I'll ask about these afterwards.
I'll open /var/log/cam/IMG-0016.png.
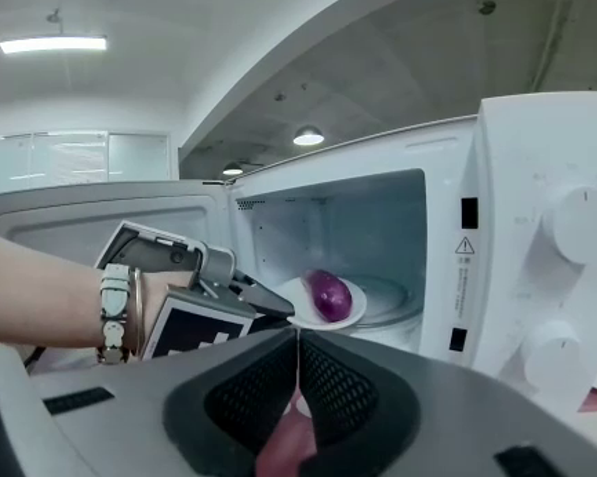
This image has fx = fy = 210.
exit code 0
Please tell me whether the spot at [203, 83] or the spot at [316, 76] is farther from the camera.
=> the spot at [316, 76]
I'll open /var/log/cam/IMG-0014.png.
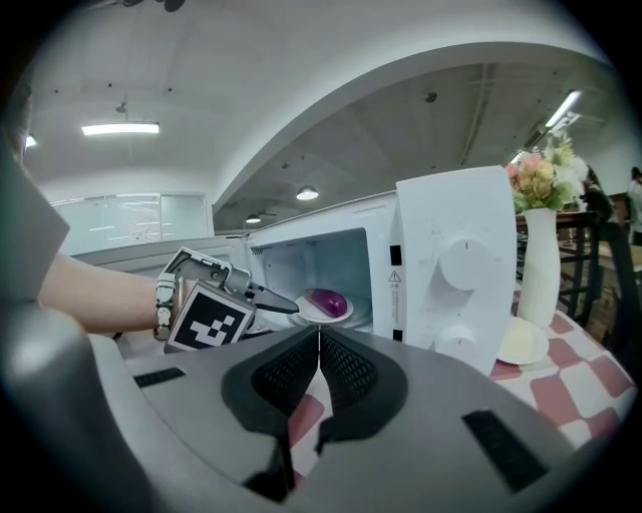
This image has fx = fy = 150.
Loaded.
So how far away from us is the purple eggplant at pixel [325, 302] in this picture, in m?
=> 0.31 m
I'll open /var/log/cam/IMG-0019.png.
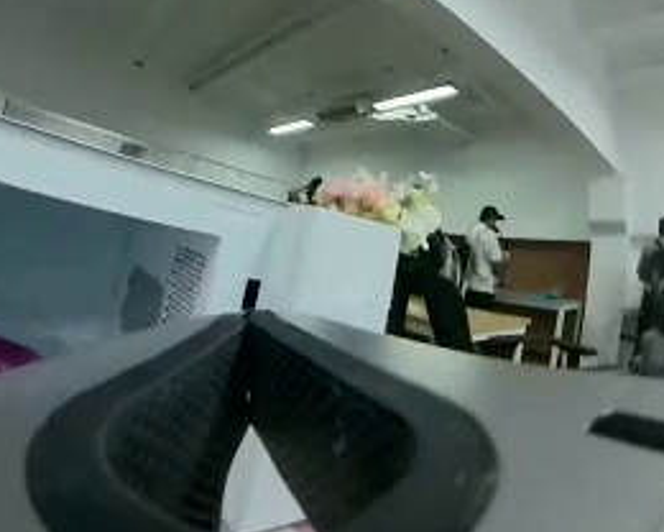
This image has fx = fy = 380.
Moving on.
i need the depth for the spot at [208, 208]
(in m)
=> 0.24 m
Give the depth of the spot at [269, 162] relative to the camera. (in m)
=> 5.74 m
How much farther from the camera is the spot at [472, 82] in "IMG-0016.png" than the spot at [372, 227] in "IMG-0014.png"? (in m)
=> 2.03 m
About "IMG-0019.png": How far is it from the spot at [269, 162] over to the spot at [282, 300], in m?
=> 5.76 m
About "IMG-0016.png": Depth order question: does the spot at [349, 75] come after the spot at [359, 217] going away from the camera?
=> yes
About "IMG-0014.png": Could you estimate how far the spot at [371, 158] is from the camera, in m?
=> 3.23 m
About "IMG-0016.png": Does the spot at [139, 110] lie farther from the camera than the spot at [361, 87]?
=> no
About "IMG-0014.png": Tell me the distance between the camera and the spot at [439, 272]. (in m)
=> 0.11 m
